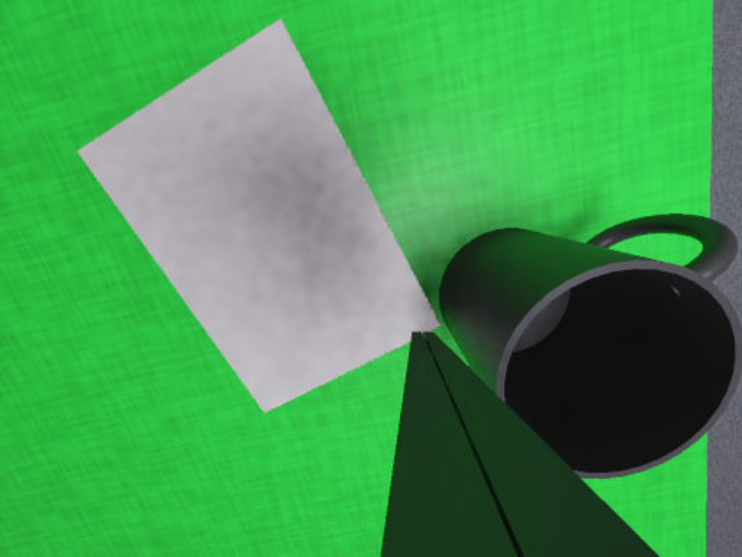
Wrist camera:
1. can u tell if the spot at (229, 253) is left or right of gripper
Left
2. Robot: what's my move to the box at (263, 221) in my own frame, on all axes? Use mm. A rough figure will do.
77 mm to the left / 39 mm up / 56 mm forward
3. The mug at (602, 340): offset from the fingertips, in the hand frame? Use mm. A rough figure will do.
111 mm to the right / 27 mm down / 56 mm forward
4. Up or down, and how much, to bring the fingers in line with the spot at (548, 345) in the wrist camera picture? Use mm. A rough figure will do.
45 mm down
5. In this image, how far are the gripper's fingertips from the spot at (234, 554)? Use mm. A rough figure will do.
299 mm
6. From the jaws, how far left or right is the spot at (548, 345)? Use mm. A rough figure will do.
98 mm to the right
